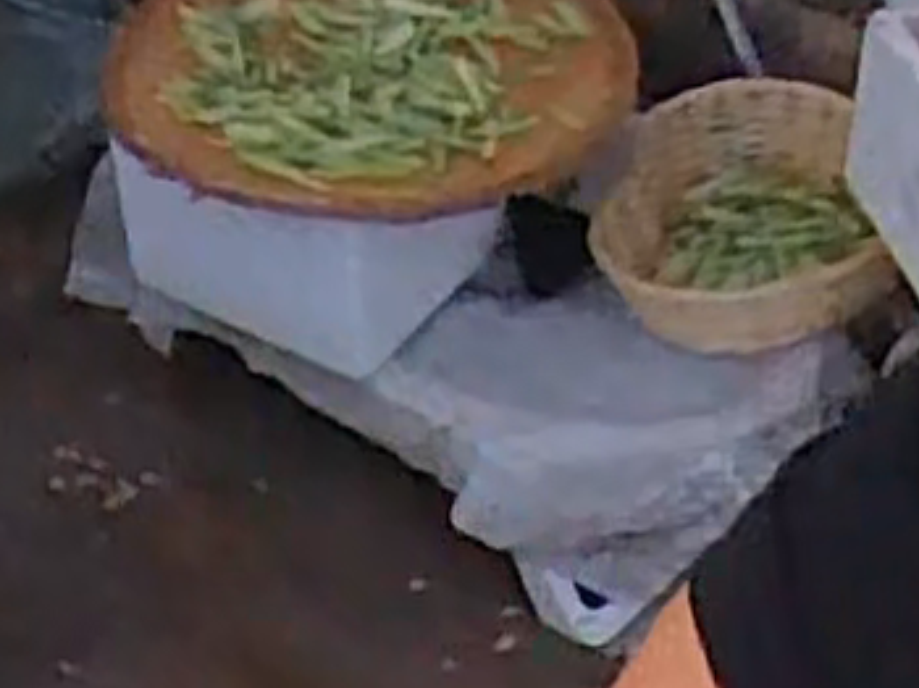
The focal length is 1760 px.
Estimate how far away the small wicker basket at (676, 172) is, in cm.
164.8
